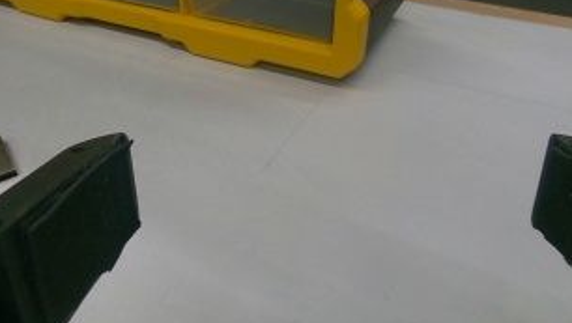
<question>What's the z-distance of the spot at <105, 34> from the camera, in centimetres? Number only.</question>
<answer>33.0</answer>
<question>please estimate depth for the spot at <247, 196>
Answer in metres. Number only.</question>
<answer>0.193</answer>
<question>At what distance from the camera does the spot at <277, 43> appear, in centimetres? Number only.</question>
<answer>26.0</answer>
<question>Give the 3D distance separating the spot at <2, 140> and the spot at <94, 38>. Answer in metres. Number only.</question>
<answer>0.135</answer>
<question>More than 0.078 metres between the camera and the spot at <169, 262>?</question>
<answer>yes</answer>
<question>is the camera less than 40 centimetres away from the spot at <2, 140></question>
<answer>yes</answer>
